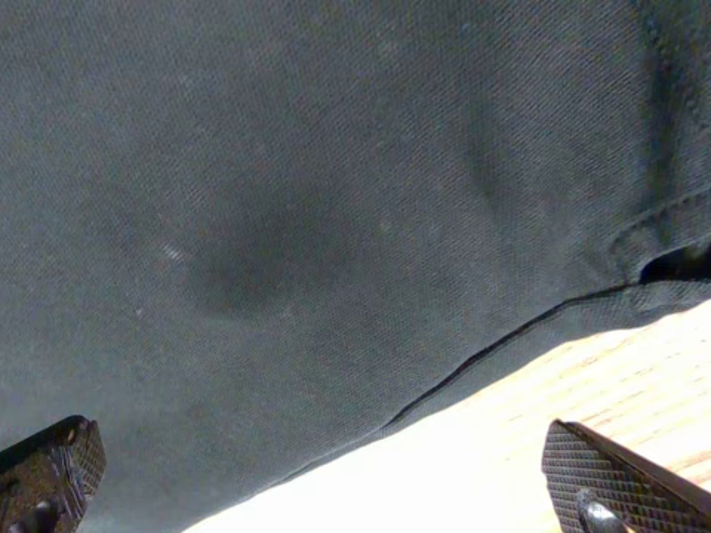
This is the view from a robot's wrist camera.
**Please determine whether the spot at (677, 464) is closer to the camera than the spot at (295, 311). Yes or no?**
No.

**Let me know the depth of the spot at (65, 210). Report lengths in centimeters.**
Roughly 10.3cm.

**Let me know whether the spot at (613, 224) is farther from the camera than 8cm. Yes or no?**
Yes.

**How far from the spot at (65, 210) is the spot at (643, 51)? Report lengths in centimeters.**
Roughly 12.4cm.

**The spot at (514, 227) is how far from the camera? Report lengths in centimeters.**
Roughly 11.5cm.

**Tell me the distance from the viewpoint to the spot at (643, 51). Report lengths in centimeters.**
Roughly 9.6cm.

